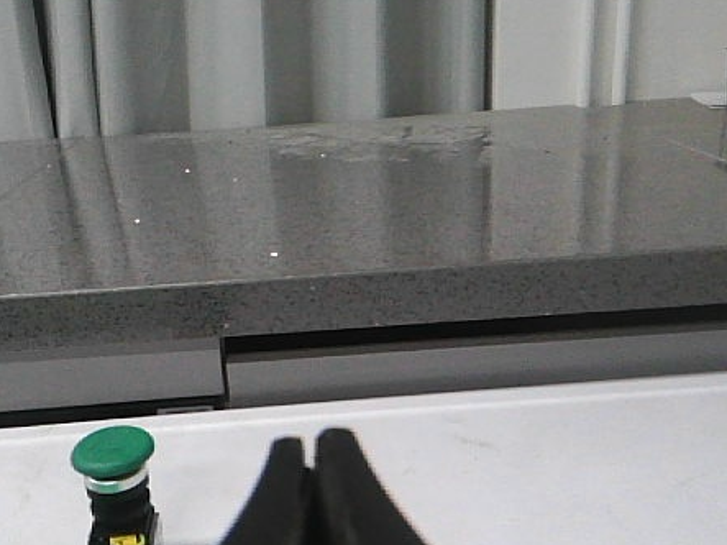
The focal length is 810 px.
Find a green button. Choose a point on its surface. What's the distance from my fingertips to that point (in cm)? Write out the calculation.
Where the fingertips would meet: at (325, 495), depth ≈ 11.7 cm
Green button: at (110, 452), depth ≈ 37.9 cm
Forward = object depth − fingertip depth = 37.9 − 11.7 = 26.2 cm
Right of the fingertips ≈ -9.4 cm
Down from the fingertips ≈ 5.2 cm
Straight-line distance = √(forward² + right² + down²) = √(26.2² + (-9.4)² + 5.2²) = 28.3 cm
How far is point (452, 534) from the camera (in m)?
0.428
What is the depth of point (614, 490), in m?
0.457
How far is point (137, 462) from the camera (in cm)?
37.4
